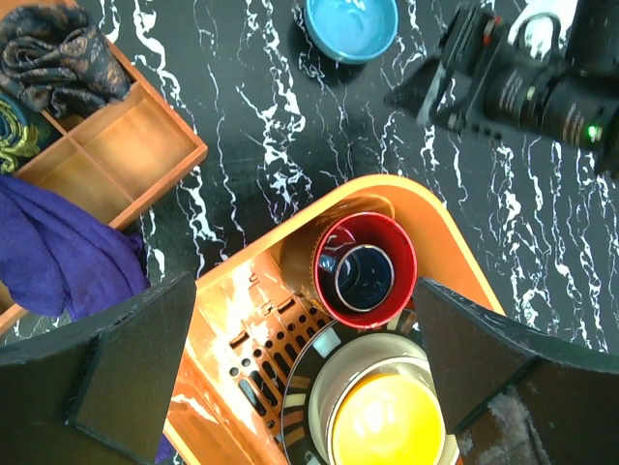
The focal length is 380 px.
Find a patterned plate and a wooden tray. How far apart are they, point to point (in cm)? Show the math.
Patterned plate: pixel (300, 448), depth ≈ 38.3 cm
Wooden tray: pixel (117, 159), depth ≈ 39.4 cm
Offset across the image ≈ 35.4 cm
Depth offset = 39.4 − 38.3 = 1.1 cm
Distance = √(offset across the image² + depth offset²) = √(35.4² + 1.1²) = 35.4 cm
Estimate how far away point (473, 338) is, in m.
0.097
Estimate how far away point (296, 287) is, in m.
0.381
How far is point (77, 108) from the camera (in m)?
0.352
